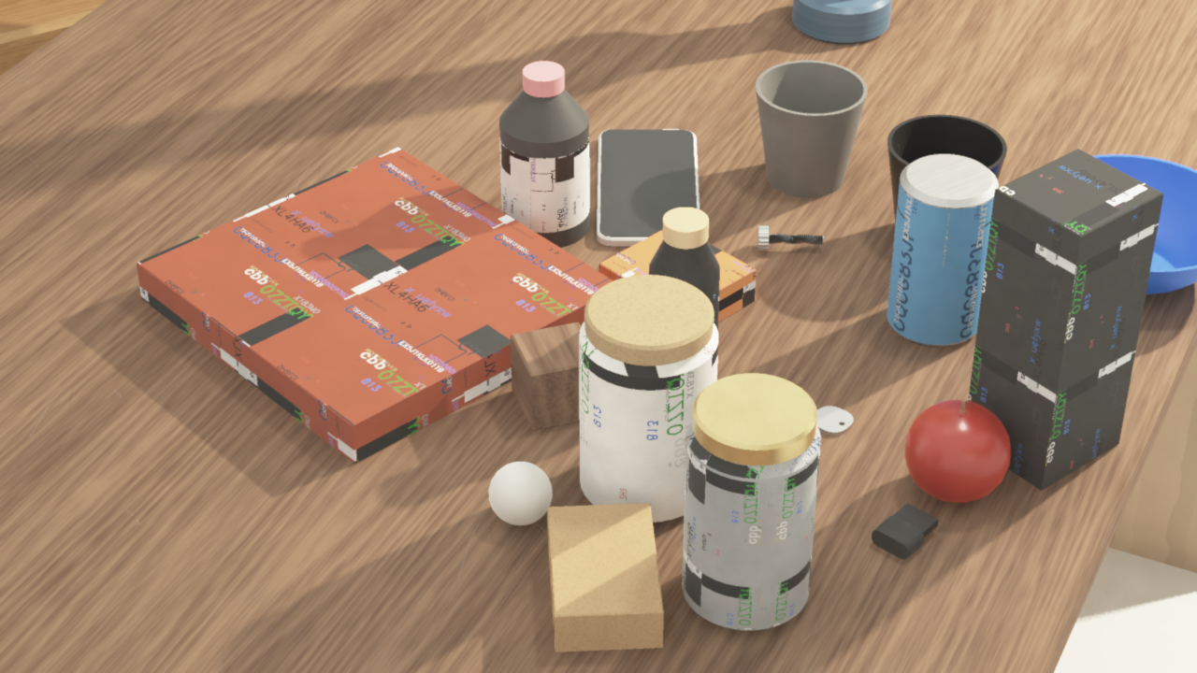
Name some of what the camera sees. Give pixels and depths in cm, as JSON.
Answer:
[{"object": "phone", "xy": [642, 181], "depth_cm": 169.5}, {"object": "key", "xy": [833, 421], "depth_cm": 146.2}]

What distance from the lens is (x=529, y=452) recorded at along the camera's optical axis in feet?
4.722

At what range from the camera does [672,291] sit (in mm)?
1346

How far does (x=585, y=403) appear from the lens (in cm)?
135.0

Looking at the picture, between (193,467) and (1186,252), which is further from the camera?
(1186,252)

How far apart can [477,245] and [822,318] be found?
25.2cm

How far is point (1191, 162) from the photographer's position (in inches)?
68.30

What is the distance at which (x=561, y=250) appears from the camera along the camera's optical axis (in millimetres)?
1574

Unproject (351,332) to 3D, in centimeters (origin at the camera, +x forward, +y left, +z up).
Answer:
(149.2, 16.8, 0.3)

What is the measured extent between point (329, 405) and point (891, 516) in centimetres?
36.8

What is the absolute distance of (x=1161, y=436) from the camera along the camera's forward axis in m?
2.479

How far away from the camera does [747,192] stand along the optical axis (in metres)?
1.698

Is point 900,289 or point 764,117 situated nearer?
point 900,289

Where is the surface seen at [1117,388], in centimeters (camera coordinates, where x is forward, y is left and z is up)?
(140.9, -33.2, -3.3)

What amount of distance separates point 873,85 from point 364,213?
1.552 feet

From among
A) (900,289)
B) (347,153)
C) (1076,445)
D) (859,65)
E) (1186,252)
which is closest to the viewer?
(1076,445)

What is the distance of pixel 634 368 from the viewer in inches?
51.56

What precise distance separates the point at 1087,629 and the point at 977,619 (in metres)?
1.227
